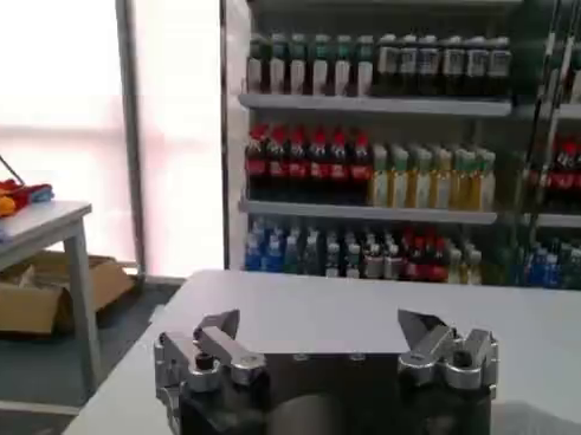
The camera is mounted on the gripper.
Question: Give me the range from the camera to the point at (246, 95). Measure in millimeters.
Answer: Roughly 1307 millimeters.

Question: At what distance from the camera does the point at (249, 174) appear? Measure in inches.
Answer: Roughly 54.0 inches.

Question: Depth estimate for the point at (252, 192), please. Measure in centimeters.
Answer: Roughly 140.0 centimeters.

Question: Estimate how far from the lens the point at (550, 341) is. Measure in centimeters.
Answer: Roughly 47.0 centimeters.

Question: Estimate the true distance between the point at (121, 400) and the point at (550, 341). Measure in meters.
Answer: Roughly 0.491 meters.

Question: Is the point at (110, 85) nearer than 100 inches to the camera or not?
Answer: Yes.

